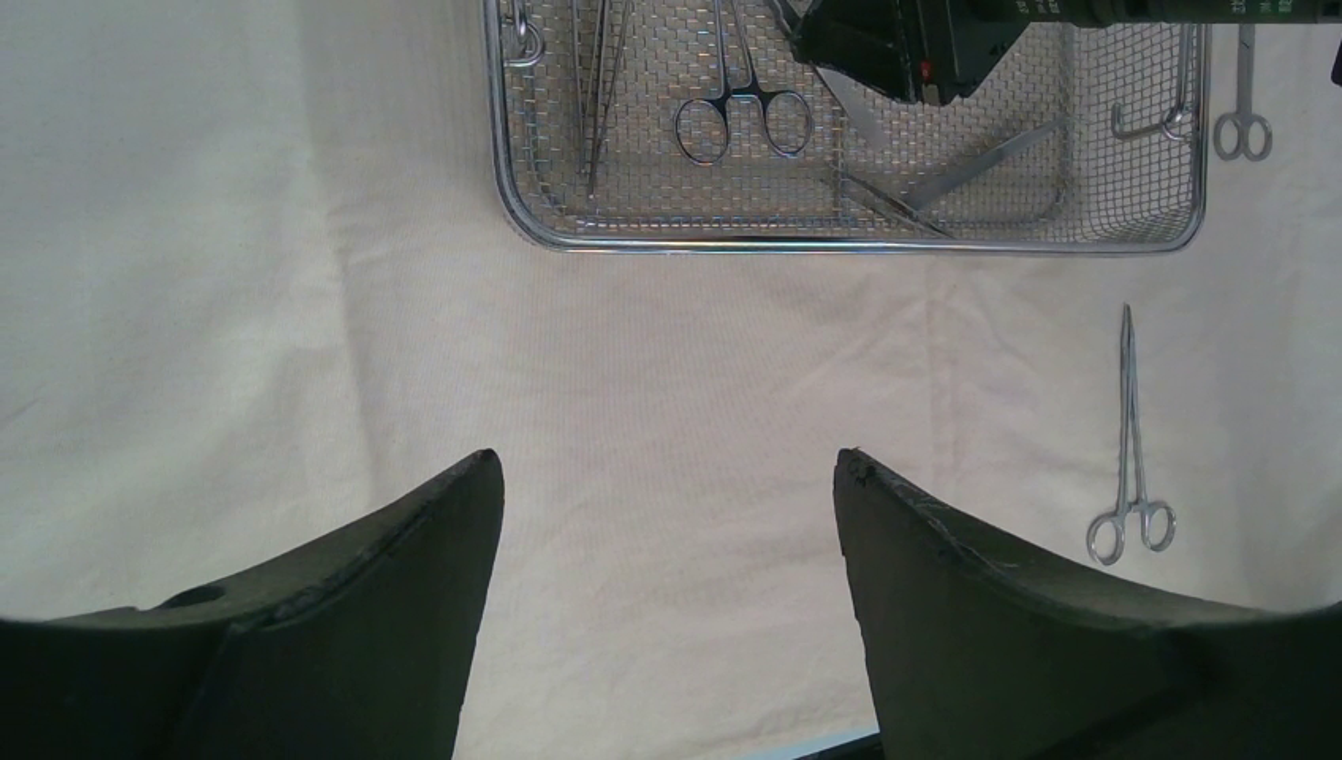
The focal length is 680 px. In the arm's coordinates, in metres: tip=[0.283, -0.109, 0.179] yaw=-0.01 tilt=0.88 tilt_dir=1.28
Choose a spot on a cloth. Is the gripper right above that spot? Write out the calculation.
Cloth: pixel (295, 328)
Spot straight below the gripper: (554, 407)
Offset right in the image ≈ -0.104 m
Offset up in the image ≈ 0.035 m
Image right, in the arm's axes = (cos(yaw), sin(yaw)) = (cos(-0.01), sin(-0.01)) = (1.000, -0.010)
Image up, in the arm's axes = (-sin(yaw), cos(yaw)) = (0.010, 1.000)
Move = offset right × image right + offset up × image up = -0.104 × (1.000, -0.010) + 0.035 × (0.010, 1.000) = (-0.104, 0.036) m
New position = tip + move = (0.283, -0.109) + (-0.104, 0.036) = (0.179, -0.073) m
Distance to move = √((-0.104)² + 0.036²) = 0.110 m
Lined up (within 0.02 m)? 0.110 ≥ 0.02, so no
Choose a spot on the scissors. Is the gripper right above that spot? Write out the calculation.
Scissors: pixel (728, 94)
Spot straight below the gripper: (554, 407)
Offset right in the image ≈ 0.085 m
Offset up in the image ≈ 0.147 m
Image right, in the arm's axes = (cos(yaw), sin(yaw)) = (cos(-0.01), sin(-0.01)) = (1.000, -0.010)
Image up, in the arm's axes = (-sin(yaw), cos(yaw)) = (0.010, 1.000)
Move = offset right × image right + offset up × image up = 0.085 × (1.000, -0.010) + 0.147 × (0.010, 1.000) = (0.086, 0.146) m
New position = tip + move = (0.283, -0.109) + (0.086, 0.146) = (0.369, 0.037) m
Distance to move = √(0.086² + 0.146²) = 0.169 m
Lined up (within 0.02 m)? 0.169 ≥ 0.02, so no
